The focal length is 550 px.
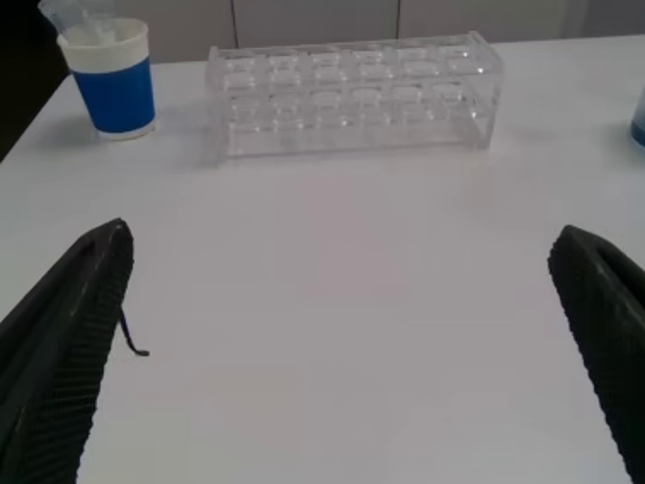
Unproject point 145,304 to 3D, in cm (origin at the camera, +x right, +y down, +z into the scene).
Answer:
(-11.3, 4.0, 34.3)

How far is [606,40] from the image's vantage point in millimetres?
675

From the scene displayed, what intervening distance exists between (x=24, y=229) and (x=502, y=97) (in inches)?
17.72

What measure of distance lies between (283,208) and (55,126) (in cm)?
27.5

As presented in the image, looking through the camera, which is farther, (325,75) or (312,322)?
(325,75)

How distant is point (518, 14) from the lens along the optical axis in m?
1.174

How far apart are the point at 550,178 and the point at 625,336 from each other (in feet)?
1.242

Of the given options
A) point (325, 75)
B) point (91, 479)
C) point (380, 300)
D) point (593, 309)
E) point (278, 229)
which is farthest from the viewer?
point (325, 75)

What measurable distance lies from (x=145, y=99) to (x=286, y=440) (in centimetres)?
35.8

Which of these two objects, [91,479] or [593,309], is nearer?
[593,309]

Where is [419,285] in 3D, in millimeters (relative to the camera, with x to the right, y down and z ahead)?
(61, 28, 353)

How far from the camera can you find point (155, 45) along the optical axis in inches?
50.89

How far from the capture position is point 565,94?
22.04 inches

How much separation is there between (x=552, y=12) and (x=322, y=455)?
1.122m

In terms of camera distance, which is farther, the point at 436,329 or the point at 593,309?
the point at 436,329

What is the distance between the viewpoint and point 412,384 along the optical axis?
0.296 metres

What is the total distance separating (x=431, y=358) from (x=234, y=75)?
288 millimetres

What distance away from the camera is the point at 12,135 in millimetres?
2114

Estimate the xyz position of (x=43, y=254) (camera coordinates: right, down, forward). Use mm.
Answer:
(-200, 9, 380)

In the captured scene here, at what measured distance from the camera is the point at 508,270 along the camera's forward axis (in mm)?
364

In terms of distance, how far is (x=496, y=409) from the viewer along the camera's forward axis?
283 millimetres

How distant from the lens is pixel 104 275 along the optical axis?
9.5 cm

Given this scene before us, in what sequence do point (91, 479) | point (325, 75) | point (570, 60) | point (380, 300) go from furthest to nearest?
point (570, 60) → point (325, 75) → point (380, 300) → point (91, 479)
